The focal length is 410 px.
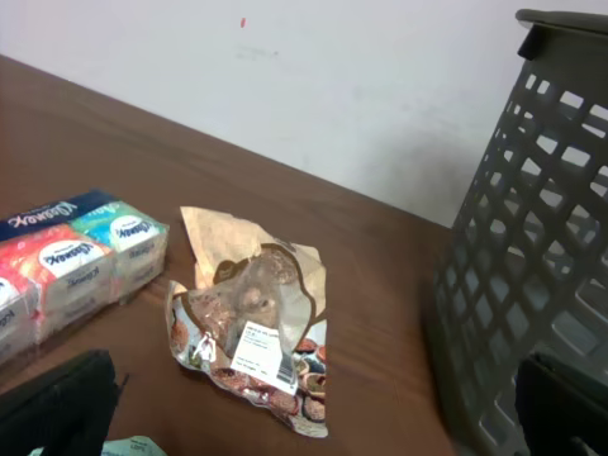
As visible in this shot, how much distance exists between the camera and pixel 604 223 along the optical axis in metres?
0.194

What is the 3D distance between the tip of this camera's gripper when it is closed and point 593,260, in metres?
0.175

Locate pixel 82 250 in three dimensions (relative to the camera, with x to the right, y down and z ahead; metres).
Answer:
(-0.142, 0.014, 0.266)

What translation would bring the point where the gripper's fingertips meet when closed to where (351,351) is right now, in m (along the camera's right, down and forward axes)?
(0.039, 0.071, 0.252)

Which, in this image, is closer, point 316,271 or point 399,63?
point 316,271

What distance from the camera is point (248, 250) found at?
345mm

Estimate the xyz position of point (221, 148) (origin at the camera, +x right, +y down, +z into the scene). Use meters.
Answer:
(-0.120, -0.115, 0.602)

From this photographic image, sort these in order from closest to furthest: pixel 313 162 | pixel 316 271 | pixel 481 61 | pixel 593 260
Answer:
pixel 593 260
pixel 316 271
pixel 481 61
pixel 313 162

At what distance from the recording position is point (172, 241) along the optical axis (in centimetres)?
39.4

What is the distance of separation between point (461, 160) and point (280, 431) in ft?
1.487

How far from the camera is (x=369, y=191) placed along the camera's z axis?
62.5 centimetres

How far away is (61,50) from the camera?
0.605 meters

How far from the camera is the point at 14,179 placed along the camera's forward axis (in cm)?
39.7

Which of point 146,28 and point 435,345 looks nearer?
point 435,345

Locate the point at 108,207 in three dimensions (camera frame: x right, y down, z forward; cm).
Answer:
(-14.7, -1.6, 31.2)

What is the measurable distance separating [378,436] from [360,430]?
13 millimetres

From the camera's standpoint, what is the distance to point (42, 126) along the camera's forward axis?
19.49 inches

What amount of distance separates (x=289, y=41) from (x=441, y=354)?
42.7 cm

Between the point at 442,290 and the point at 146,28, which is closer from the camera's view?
the point at 442,290

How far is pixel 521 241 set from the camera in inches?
10.25

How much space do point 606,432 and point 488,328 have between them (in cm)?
22.8

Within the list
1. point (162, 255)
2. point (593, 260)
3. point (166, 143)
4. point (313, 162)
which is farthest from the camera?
point (313, 162)

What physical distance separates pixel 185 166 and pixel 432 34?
1.156 feet

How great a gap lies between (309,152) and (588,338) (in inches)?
18.21

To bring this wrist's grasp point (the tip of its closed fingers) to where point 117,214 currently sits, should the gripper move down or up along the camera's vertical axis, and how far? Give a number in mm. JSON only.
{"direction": "up", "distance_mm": 44}

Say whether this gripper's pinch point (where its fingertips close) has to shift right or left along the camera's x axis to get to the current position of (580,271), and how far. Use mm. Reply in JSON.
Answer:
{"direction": "right", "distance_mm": 139}

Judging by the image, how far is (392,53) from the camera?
52.8 centimetres
